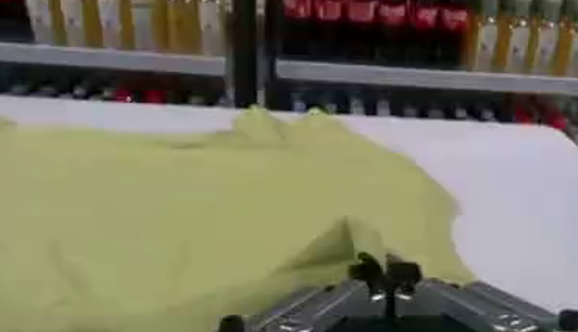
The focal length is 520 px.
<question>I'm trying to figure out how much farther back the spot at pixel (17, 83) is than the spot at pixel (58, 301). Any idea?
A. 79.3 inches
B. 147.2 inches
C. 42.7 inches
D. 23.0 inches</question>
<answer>C</answer>
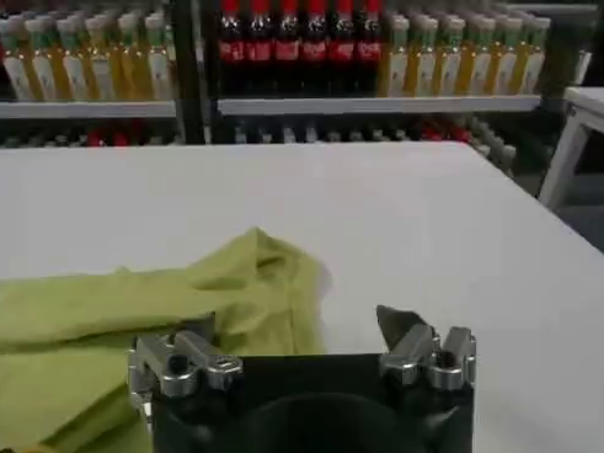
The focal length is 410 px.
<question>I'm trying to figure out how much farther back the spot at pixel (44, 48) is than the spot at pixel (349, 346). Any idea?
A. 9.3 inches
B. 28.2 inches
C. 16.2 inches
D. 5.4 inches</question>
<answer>B</answer>
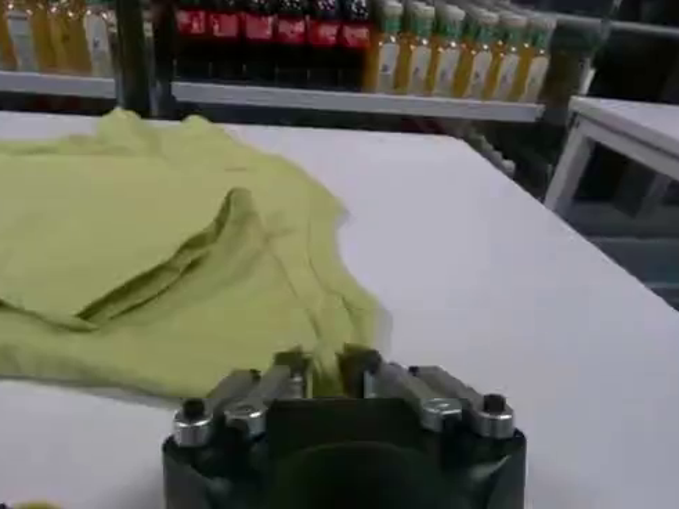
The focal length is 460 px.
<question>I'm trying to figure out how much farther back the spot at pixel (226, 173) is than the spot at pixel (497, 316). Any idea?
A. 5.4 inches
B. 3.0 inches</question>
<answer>A</answer>
